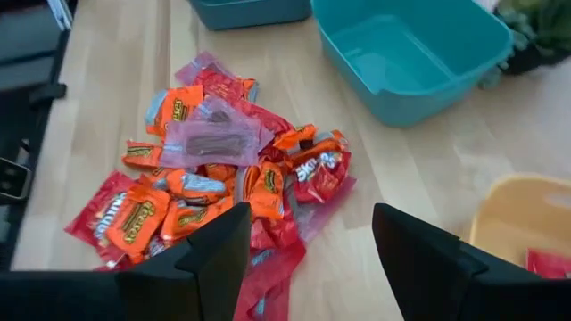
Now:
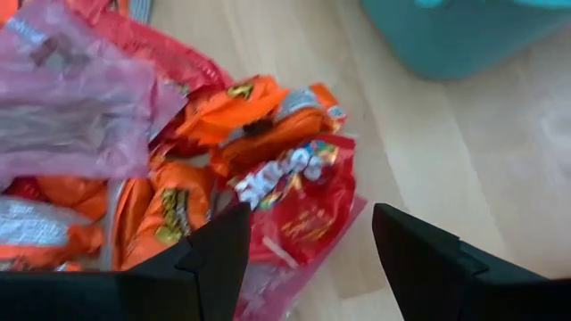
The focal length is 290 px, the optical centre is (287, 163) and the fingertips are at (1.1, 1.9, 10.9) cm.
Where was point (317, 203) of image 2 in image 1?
[332, 175]
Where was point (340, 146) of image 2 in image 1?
[343, 154]
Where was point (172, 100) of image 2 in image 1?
[268, 135]
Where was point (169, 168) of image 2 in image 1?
[266, 164]
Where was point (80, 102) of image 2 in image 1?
[230, 135]
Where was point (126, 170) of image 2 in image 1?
[248, 163]
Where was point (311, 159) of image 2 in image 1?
[330, 158]
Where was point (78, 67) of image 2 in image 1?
[228, 122]
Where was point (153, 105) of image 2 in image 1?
[260, 137]
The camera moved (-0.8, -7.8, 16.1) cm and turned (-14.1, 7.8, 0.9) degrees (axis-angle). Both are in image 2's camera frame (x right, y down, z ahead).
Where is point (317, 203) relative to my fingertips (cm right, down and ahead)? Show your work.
Same point in image 1: (332, 175)
Lens distortion: small
Corrected for the turn = (332, 175) rotated by (14.1, -7.8, -0.9) degrees = (292, 103)
Shift in y = 103 - 203 = -100 px
Pixels from centre = 103 - 163 = -60 px
Depth = (focal length * move down - pixels from centre * move ahead) / shift = (290 * (-7.8) - (-60) * 16.1) / (-100) = (-2262 - (-966)) / (-100) = -1296 / (-100) = 13.0 cm
Right of the camera = (x - centre x) * depth / focal length = (317 - 287) * 13.0 / 290 = 1.3 cm
Down from the camera = (y - centre y) * depth / focal length = (203 - 163) * 13.0 / 290 = 1.8 cm
Offset = (right, down, depth) - fingertips = (1.3, 1.8, 13.0) - (1.1, 1.9, 10.9) = (0.2, -0.1, 2.1) cm
If I closed now, would that point be between the fingertips? no
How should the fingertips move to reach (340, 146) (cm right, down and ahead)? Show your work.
Same point in image 1: (343, 154)
Lens distortion: small
Corrected for the turn = (343, 154) rotated by (14.1, -7.8, -0.9) degrees = (303, 81)
Shift in y = 81 - 146 = -65 px
Pixels from centre = 81 - 163 = -82 px
Depth = (focal length * move down - pixels from centre * move ahead) / shift = (290 * (-7.8) - (-82) * 16.1) / (-65) = (-2262 - (-1320.2)) / (-65) = -941.8 / (-65) = 14.5 cm
Right of the camera = (x - centre x) * depth / focal length = (340 - 287) * 14.5 / 290 = 2.6 cm
Down from the camera = (y - centre y) * depth / focal length = (146 - 163) * 14.5 / 290 = -0.8 cm
Offset = (right, down, depth) - fingertips = (2.6, -0.8, 14.5) - (1.1, 1.9, 10.9) = (1.5, -2.7, 3.6) cm
If I closed now, would that point be between the fingertips? no
